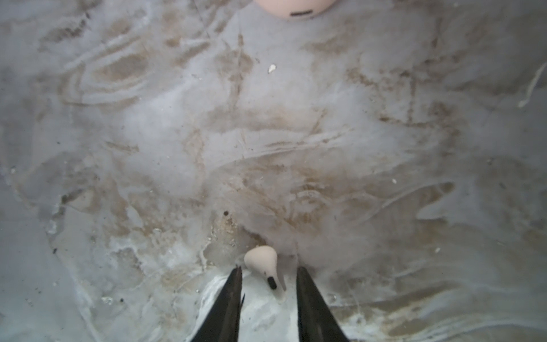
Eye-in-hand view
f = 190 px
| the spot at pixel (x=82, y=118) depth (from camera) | 10.0 cm |
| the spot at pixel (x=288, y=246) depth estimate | 10.2 cm |
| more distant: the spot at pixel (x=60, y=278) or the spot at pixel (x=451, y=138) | The spot at pixel (x=60, y=278) |
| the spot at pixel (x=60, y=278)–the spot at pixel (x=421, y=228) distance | 20.9 cm |
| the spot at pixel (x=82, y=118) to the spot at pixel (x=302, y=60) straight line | 11.6 cm |
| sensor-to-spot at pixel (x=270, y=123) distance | 9.2 cm |
